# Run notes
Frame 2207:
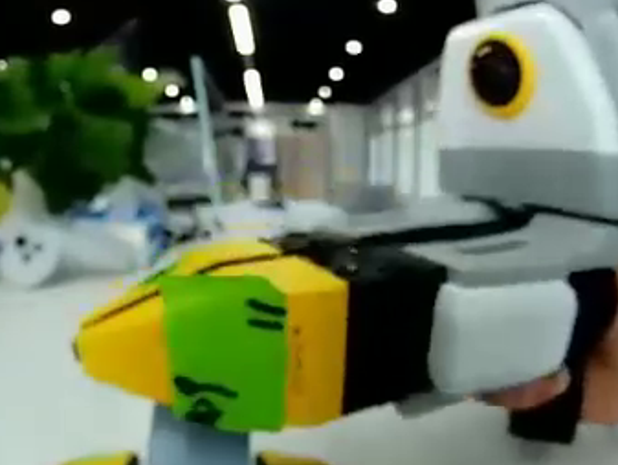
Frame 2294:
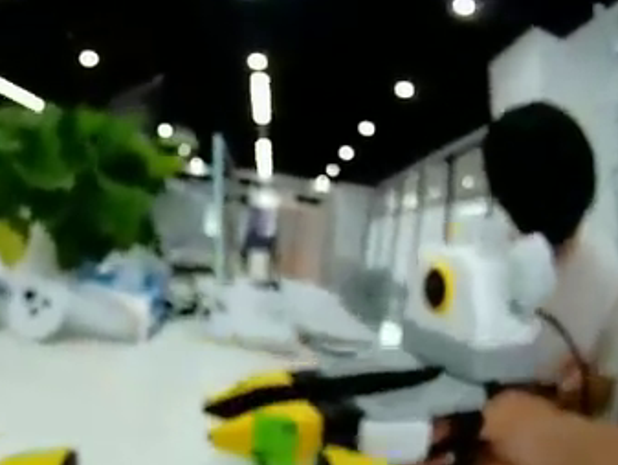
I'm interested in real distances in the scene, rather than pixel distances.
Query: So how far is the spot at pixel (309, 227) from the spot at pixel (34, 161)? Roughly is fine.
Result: 610 centimeters.
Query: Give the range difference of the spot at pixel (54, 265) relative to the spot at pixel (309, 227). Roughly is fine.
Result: -604 centimeters.
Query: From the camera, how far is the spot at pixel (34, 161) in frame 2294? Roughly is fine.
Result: 32 centimeters.
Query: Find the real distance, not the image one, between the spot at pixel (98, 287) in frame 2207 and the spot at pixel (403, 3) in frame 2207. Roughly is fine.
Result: 434 centimeters.
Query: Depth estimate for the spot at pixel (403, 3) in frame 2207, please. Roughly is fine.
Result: 361 centimeters.
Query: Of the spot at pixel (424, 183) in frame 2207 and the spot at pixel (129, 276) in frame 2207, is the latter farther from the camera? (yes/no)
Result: No.
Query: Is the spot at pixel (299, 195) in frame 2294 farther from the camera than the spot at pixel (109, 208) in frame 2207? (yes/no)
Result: Yes.
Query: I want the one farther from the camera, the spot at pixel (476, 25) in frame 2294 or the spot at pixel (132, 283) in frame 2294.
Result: The spot at pixel (476, 25) in frame 2294.
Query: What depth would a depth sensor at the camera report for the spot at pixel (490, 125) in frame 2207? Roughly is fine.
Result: 12 centimeters.
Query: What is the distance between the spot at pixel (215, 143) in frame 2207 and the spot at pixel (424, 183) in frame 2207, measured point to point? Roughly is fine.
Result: 517 centimeters.
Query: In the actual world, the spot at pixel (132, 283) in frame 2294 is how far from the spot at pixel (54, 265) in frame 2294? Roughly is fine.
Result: 10 centimeters.
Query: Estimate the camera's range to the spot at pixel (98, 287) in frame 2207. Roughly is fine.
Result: 31 centimeters.
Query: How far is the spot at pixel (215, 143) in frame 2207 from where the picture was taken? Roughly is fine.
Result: 54 centimeters.
